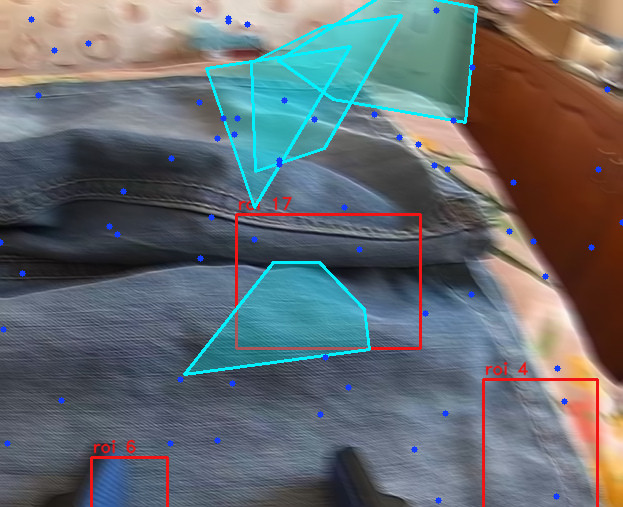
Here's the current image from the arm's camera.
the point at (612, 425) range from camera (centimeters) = 43.1
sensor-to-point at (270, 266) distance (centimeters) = 15.9
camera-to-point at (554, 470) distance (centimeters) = 12.6
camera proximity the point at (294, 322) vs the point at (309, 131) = point at (294, 322)
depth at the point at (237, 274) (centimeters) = 14.7
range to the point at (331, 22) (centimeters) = 173.3
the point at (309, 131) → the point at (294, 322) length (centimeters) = 13.0
